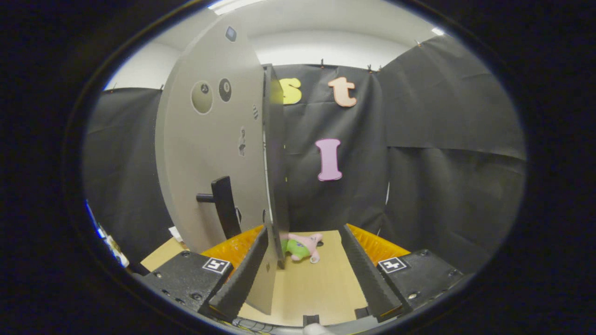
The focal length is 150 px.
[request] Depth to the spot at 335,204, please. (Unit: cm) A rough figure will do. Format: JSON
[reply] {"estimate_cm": 89}
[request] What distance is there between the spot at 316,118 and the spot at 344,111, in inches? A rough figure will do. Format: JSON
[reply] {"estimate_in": 7}
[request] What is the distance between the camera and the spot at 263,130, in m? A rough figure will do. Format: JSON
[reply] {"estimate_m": 0.39}
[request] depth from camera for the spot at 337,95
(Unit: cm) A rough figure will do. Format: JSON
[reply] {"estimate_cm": 81}
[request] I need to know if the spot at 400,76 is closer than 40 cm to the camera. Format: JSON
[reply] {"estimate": false}
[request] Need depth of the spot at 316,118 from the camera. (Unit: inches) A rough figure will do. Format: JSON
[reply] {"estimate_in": 33}
